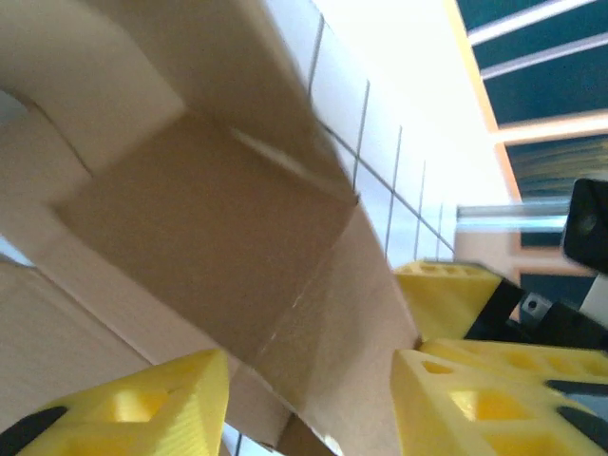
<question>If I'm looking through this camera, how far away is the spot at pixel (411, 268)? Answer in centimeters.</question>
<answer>19.5cm</answer>
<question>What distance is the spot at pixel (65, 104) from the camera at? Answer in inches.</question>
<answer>6.9in</answer>
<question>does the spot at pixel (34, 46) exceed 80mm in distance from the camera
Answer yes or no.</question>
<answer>yes</answer>
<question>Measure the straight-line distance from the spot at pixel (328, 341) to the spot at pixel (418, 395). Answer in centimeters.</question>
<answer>2.5cm</answer>
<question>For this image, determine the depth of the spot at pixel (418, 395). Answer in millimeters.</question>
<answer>74mm</answer>
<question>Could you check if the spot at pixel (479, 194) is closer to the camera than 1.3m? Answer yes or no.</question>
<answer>yes</answer>
